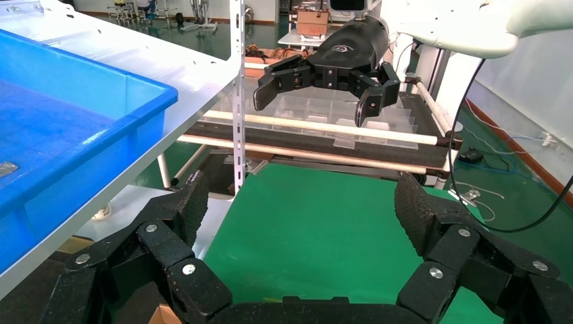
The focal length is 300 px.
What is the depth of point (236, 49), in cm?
59.2
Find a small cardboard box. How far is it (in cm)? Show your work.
Location: (311, 19)
Edges: (297, 22), (327, 23)
Span in the image = √((327 - 297)² + (23 - 22)²) = 30 px
Physical span ≈ 33.7 cm
Depth = focal length × physical span / span in the image = 300 × 33.7 / 30 = 337.0 cm
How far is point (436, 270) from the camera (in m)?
0.09
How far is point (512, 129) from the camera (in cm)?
252.5
